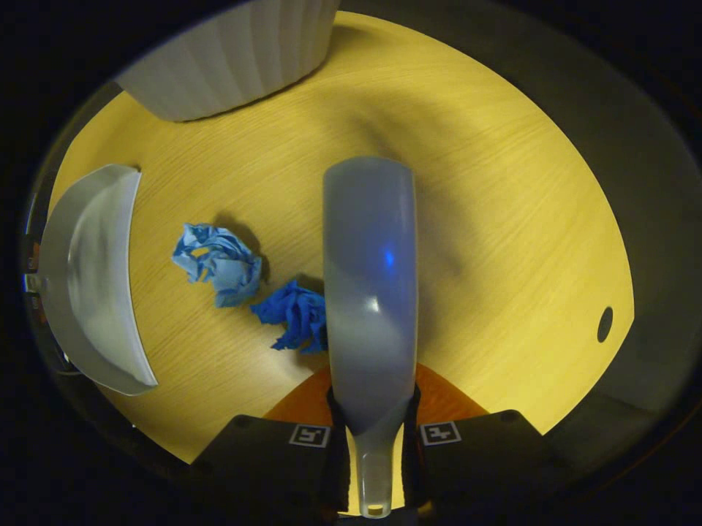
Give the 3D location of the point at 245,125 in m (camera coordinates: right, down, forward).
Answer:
(-0.069, -0.105, 0.123)

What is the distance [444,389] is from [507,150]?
182mm

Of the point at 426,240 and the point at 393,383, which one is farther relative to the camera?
the point at 426,240

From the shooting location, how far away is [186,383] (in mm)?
113

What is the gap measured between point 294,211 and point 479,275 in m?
0.112

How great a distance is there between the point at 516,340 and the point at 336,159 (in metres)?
0.175

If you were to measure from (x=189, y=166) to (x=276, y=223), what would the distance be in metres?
0.085

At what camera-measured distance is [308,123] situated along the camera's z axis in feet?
0.407

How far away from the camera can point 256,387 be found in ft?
0.384

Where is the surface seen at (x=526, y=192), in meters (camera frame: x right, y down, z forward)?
(0.122, -0.061, 0.131)

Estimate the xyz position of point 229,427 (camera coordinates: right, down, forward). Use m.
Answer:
(-0.045, 0.064, 0.057)

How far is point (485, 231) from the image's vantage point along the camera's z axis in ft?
0.422

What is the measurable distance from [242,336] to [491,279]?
15.0 centimetres

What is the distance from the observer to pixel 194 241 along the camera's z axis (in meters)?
0.105

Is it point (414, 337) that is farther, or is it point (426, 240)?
point (426, 240)

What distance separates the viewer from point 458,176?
127 mm

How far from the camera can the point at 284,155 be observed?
12.2cm

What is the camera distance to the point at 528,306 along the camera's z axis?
13.0 cm

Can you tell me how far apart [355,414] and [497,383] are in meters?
0.116

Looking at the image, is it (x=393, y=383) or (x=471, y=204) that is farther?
(x=471, y=204)

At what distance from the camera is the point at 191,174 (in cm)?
12.0
